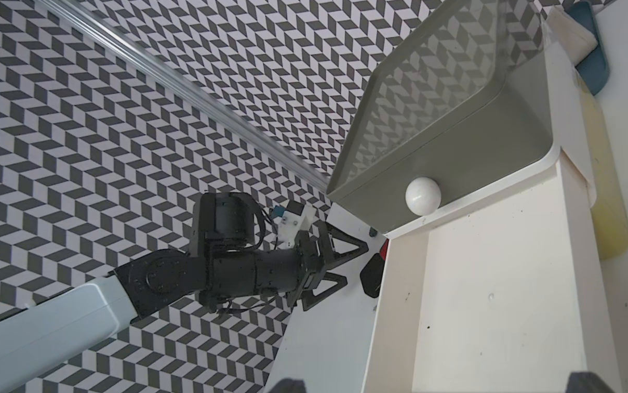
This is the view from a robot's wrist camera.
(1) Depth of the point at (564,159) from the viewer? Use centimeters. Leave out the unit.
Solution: 21.1
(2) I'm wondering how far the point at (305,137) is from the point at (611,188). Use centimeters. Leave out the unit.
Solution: 72.7
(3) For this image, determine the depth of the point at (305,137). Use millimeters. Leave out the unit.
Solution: 912
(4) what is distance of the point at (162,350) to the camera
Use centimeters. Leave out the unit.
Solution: 74.6
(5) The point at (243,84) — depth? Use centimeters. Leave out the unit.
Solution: 85.7
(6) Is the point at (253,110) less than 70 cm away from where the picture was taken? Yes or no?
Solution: no
